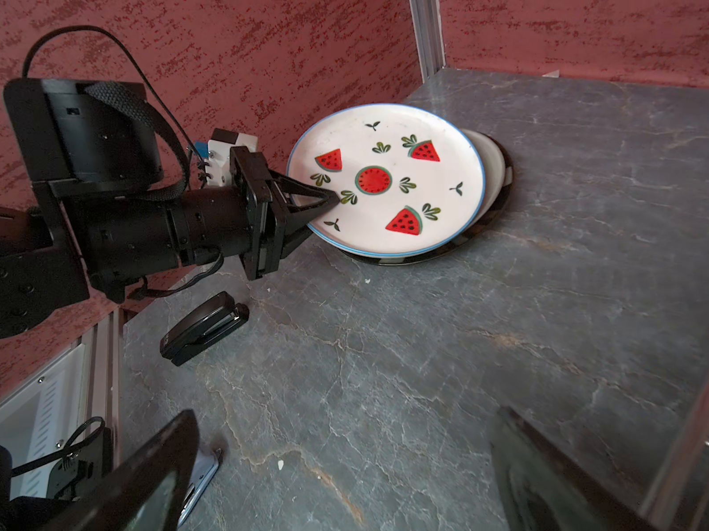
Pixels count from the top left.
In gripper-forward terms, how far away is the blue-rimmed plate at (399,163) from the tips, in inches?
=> 11.3 in
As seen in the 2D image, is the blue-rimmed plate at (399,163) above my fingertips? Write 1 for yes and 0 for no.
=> 1
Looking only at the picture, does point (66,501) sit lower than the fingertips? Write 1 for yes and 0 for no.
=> 1
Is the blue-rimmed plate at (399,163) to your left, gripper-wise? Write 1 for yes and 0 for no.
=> 0
